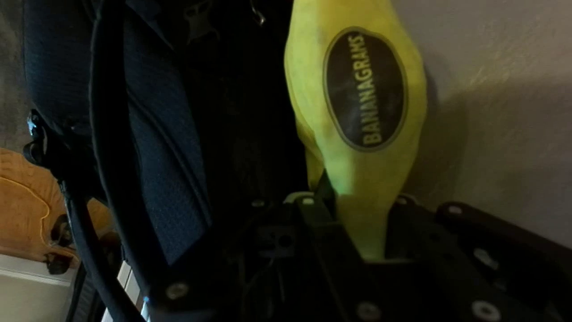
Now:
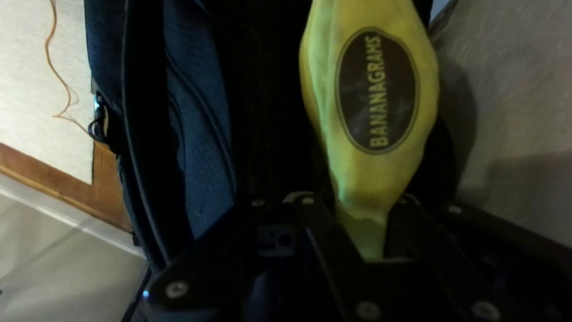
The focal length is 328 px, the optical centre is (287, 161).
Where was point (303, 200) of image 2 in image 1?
on the gripper
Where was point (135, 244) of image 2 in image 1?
[51, 273]
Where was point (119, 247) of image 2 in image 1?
[32, 279]
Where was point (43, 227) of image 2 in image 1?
out of view
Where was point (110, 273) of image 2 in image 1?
[24, 309]
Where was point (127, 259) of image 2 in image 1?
[45, 290]
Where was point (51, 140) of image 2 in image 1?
out of view
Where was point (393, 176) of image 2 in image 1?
moved
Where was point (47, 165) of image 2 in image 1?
out of view
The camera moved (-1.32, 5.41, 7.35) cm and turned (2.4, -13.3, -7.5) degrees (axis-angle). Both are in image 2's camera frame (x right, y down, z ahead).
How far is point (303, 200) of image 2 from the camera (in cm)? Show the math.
Same point in image 1: it moves with the camera, so can't triangulate
Depth ≈ 13.0 cm
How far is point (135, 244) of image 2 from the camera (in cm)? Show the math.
Same point in image 1: (51, 273)
Lens distortion: small
Corrected for the turn = (51, 273) rotated by (-2.4, 13.3, 7.5) degrees = (138, 250)
Shift in y = 250 - 244 = 6 px, too small to triangulate
Depth ≈ 230.3 cm
